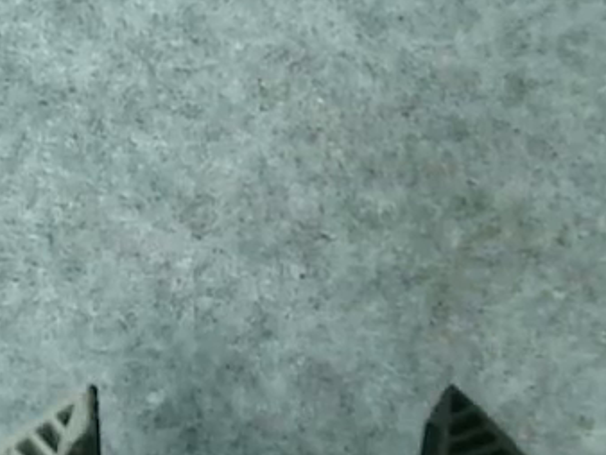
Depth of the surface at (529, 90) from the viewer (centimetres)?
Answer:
~18.3 centimetres.
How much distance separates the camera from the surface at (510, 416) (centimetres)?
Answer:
~16.5 centimetres.
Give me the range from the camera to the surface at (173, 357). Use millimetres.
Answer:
~152 millimetres.
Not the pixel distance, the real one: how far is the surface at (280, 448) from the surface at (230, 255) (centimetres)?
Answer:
~3.9 centimetres.
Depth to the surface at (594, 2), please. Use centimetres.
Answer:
~19.2 centimetres.
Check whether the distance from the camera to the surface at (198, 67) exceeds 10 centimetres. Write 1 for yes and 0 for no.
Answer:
1
